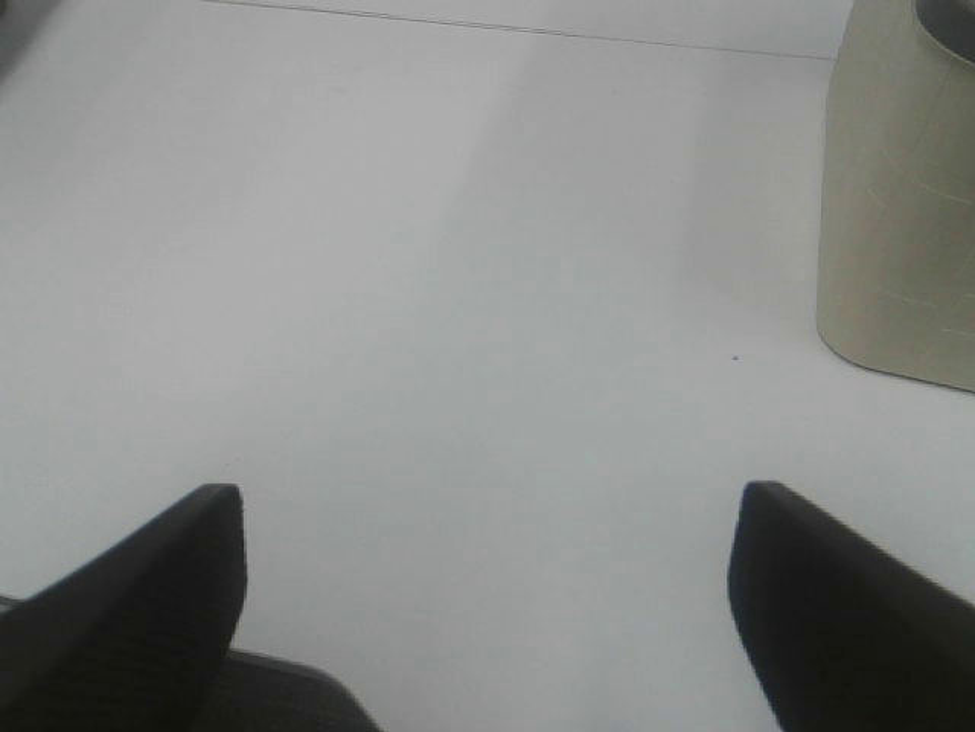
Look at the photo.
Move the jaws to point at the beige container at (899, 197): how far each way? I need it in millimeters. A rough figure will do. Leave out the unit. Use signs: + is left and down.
(-200, -5)

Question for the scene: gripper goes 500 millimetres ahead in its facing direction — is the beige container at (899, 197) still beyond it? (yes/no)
No

